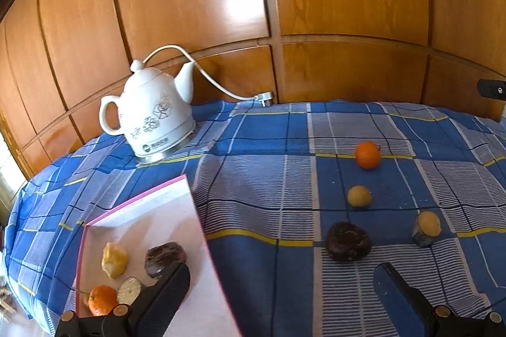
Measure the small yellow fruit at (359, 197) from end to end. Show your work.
Physical span ≈ 2.5 cm
Opposite edges: (359, 185), (359, 207)
Span in the image = 207 - 185 = 22 px
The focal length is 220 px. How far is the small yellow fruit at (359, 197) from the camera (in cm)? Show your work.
Distance = focal length × physical span / span in the image = 220 × 2.5 / 22 = 25.0 cm
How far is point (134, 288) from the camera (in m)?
0.164
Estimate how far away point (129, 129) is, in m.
0.322
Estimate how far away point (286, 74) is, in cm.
45.6
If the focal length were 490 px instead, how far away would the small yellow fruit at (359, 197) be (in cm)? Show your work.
Distance = focal length × physical span / span in the image = 490 × 2.5 / 22 = 55.7 cm
